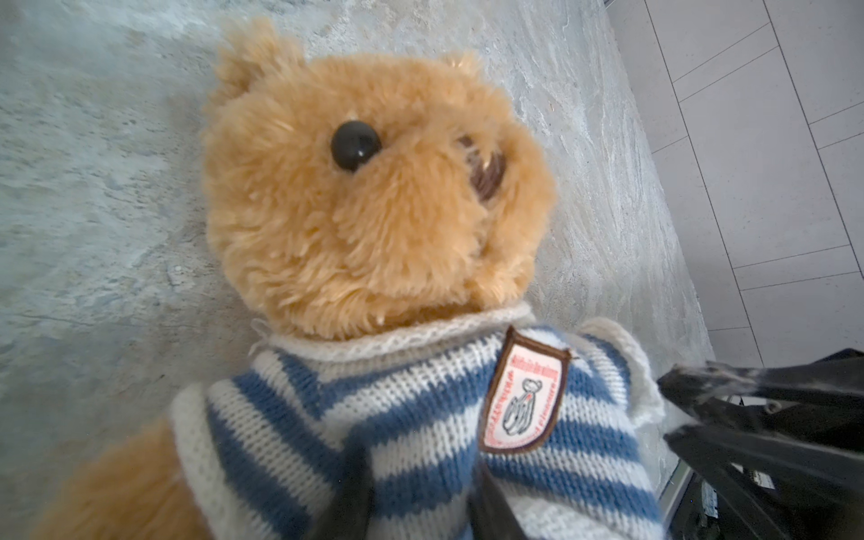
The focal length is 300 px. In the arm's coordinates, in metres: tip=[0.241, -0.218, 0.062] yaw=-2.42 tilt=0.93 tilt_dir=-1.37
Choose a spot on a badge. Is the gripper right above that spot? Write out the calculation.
Badge: pixel (523, 397)
Going straight down, the gripper lands at: (344, 439)
Gap right in the image ≈ 0.016 m
Gap up in the image ≈ 0.018 m
Image right, in the arm's axes = (cos(yaw), sin(yaw)) = (cos(-2.42), sin(-2.42)) = (-0.751, -0.661)
Image up, in the arm's axes = (-sin(yaw), cos(yaw)) = (0.661, -0.751)
Move = gap right × image right + gap up × image up = 0.016 × (-0.751, -0.661) + 0.018 × (0.661, -0.751) = (0.000, -0.024) m
Target = tip + move = (0.241, -0.218) + (0.000, -0.024) = (0.241, -0.242) m
Distance to move = √(0.000² + (-0.024)²) = 0.024 m
Lined up (within 0.02 m)? 0.024 ≥ 0.02, so no
